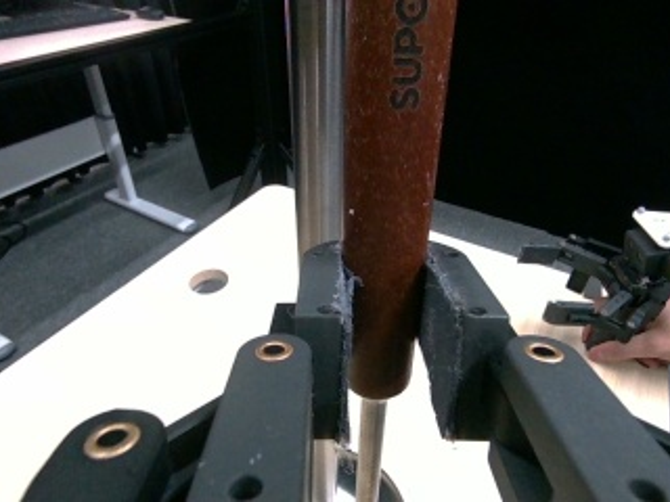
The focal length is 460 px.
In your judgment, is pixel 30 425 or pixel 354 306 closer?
pixel 354 306

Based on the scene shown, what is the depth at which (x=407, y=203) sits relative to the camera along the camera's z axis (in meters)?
0.086

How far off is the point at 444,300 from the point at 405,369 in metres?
0.035

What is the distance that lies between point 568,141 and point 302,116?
3.490 feet

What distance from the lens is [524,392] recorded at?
64mm

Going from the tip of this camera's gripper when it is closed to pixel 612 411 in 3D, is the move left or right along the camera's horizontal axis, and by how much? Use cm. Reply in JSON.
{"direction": "right", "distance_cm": 2.5}

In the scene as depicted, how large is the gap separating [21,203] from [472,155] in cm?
190.2

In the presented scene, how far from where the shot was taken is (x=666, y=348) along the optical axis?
0.435 meters

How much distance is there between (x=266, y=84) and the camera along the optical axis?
1.503m

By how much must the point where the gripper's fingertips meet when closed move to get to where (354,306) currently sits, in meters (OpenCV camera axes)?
(-0.007, 0.004, -0.015)

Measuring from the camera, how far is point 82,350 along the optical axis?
1.612ft

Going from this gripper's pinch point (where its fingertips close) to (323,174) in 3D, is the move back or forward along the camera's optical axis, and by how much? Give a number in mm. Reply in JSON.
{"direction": "forward", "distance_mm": 42}

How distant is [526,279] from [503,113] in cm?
63.4

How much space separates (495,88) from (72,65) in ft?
3.334

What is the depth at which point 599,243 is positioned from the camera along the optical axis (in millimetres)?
475

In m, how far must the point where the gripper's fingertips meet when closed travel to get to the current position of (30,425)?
0.450

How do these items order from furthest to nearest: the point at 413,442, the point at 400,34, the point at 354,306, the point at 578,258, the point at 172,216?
the point at 172,216 > the point at 578,258 > the point at 413,442 > the point at 354,306 > the point at 400,34

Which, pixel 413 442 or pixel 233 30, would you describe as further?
pixel 233 30

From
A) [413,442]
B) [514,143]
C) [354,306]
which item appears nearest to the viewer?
[354,306]

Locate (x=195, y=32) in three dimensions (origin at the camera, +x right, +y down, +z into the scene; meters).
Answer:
(-0.414, -0.652, 1.354)

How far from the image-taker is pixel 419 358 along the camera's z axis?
1.584 ft

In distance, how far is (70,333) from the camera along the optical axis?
0.509m

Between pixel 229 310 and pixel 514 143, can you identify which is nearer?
pixel 229 310

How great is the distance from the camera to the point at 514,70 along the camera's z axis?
102.6cm

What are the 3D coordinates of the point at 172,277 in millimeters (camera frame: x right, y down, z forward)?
(-209, 34, 589)

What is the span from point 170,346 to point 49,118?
197.1 centimetres

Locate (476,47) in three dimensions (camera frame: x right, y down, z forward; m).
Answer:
(0.328, -0.474, 1.045)
